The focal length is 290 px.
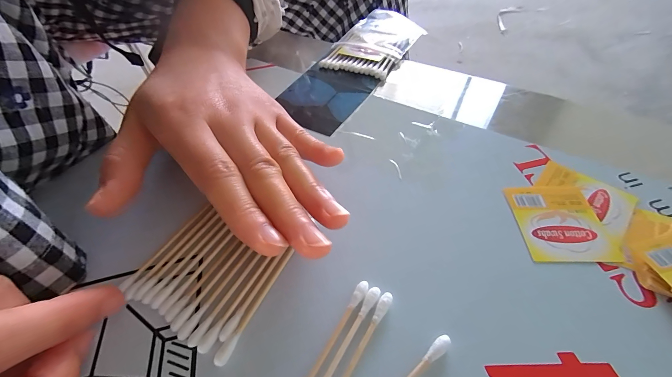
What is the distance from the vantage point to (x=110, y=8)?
33.7 centimetres

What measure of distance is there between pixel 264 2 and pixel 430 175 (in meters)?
0.18

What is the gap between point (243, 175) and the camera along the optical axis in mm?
130

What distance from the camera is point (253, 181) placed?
0.425ft

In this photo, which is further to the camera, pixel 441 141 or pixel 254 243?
pixel 441 141

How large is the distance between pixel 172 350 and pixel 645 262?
0.21 m

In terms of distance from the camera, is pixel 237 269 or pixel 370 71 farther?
pixel 370 71

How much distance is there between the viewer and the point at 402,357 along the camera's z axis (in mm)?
110

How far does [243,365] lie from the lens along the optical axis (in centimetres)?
11.4

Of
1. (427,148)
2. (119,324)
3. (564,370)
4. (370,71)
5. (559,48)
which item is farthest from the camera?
(559,48)

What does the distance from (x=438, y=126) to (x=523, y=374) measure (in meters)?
0.14

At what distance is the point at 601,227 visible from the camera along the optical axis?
0.460 feet

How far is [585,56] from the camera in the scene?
1.09m

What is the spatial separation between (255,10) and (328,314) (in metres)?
0.22

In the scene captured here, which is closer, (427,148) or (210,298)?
(210,298)

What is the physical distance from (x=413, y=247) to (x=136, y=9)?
40.7 centimetres

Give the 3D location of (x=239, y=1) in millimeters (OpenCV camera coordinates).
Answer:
(-71, -138, 212)

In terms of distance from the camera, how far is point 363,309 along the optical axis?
0.393ft

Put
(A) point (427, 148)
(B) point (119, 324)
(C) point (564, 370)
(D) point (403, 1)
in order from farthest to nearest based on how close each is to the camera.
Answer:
(D) point (403, 1), (A) point (427, 148), (B) point (119, 324), (C) point (564, 370)

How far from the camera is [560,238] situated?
0.455ft

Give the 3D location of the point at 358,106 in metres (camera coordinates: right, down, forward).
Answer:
(0.017, -0.061, 0.212)

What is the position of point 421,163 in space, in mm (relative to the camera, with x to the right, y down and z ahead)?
(52, -15, 174)

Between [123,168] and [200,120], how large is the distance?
0.04 meters
